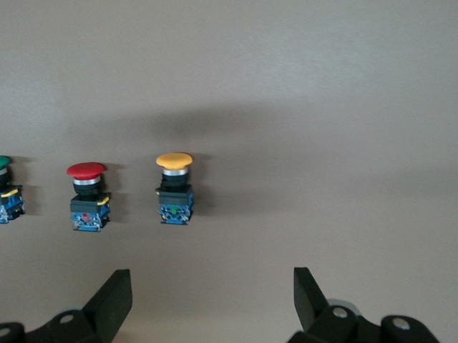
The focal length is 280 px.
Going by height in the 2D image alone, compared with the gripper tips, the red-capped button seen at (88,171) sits higher.
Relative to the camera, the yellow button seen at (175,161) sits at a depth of 297 mm.
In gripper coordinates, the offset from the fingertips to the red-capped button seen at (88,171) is 148 mm to the left, 44 mm up and 154 mm forward.
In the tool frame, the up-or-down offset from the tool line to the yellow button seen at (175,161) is 56 mm up.
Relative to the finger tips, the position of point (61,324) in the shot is lower.
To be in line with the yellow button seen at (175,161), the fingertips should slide 47 mm to the left.
